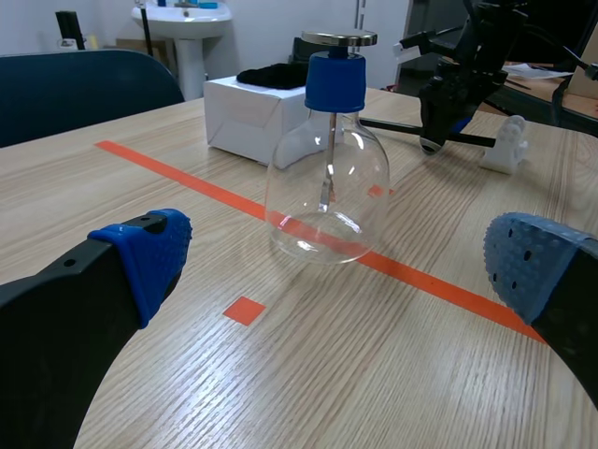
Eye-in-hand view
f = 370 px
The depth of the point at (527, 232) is 8.8cm.
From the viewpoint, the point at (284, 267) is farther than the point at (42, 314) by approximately 21.3cm.
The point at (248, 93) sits 38.8cm from the camera.
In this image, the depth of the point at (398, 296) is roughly 25.6cm.
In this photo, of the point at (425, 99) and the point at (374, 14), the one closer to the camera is the point at (425, 99).
